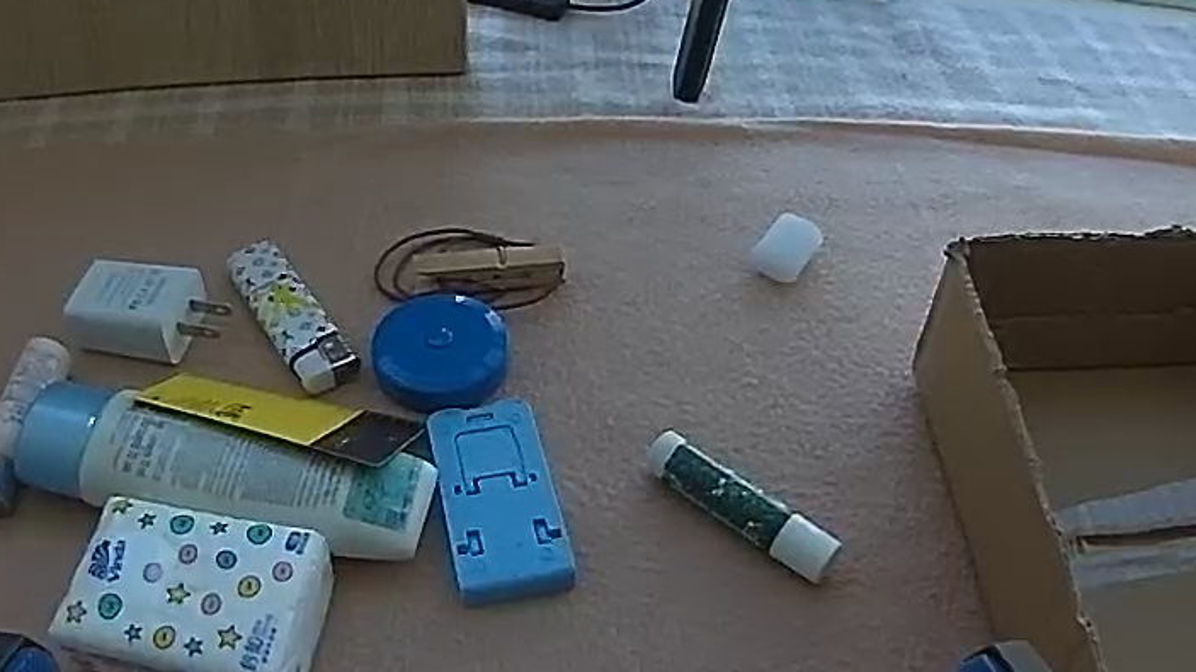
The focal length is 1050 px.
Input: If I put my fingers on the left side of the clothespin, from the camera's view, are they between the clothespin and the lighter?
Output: Yes.
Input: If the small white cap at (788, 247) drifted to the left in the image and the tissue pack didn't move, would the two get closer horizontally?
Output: Yes.
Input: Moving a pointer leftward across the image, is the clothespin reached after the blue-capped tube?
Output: No.
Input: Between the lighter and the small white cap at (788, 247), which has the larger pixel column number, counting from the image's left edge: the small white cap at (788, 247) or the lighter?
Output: The small white cap.
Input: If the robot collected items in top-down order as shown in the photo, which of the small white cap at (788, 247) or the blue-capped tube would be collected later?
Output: The blue-capped tube.
